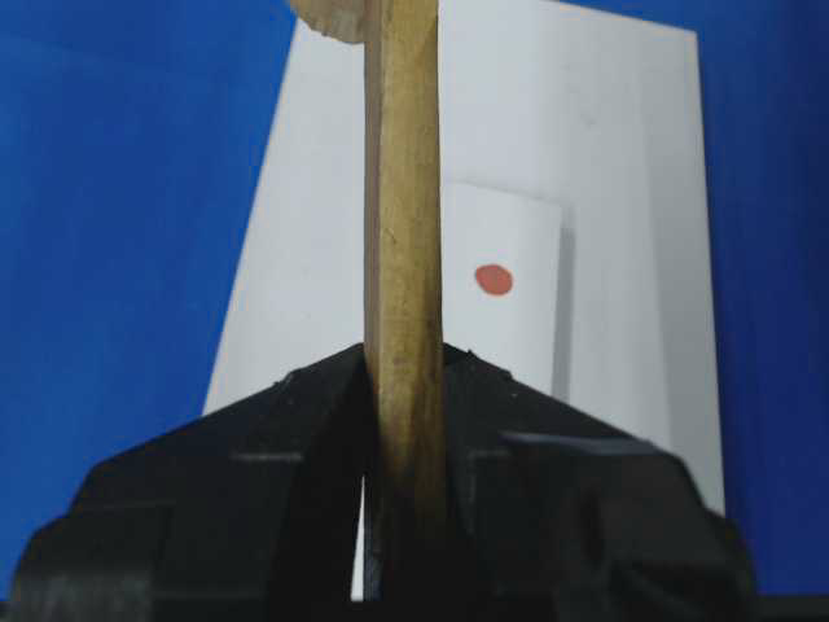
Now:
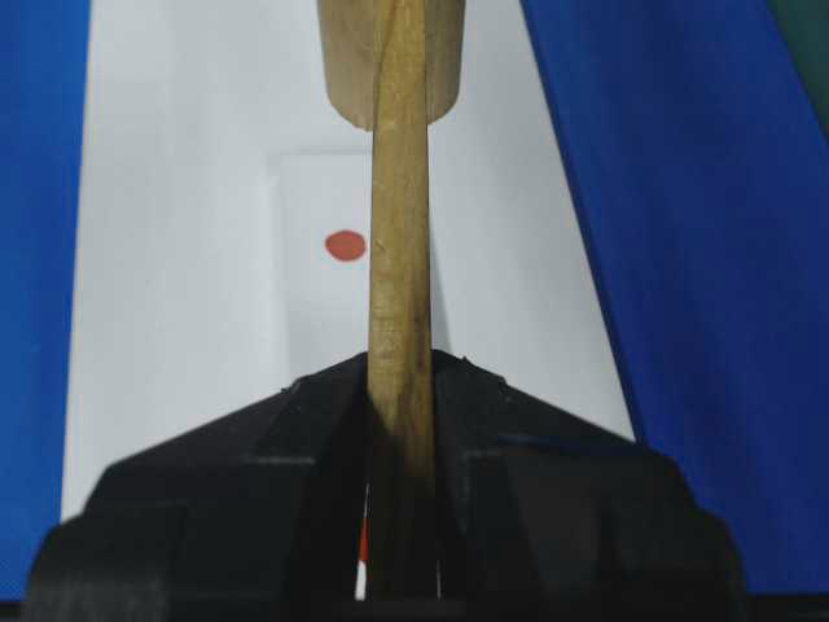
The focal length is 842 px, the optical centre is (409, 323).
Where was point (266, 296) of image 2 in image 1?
hidden
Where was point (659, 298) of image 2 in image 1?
[768, 371]
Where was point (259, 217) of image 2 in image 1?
hidden
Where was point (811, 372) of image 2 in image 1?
out of view
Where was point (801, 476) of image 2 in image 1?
out of view
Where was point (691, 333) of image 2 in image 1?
[791, 412]
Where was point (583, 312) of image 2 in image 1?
[691, 368]
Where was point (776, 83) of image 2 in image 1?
out of view
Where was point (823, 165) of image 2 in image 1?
out of view
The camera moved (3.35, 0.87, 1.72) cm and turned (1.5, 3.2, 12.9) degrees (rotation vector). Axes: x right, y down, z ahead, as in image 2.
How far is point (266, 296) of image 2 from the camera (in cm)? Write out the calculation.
Match in image 1: hidden, so can't triangulate
Depth ≈ 37.3 cm
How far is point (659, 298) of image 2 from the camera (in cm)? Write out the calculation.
Match in image 1: (768, 371)
Lens distortion: small
With the camera's turn undone = (768, 371) rotated by (-1.5, -3.2, -12.9) degrees = (718, 317)
Disparity in x = 718 - 659 = 59 px
Pixels from centre = 718 - 409 = 309 px
Depth = (focal length * move right - pixels from centre * move ahead) / disparity = (842 * 3.35 - 309 * 1.72) / 59 = (2820.7 - 531.48) / 59 = 2289.22 / 59 = 38.8 cm
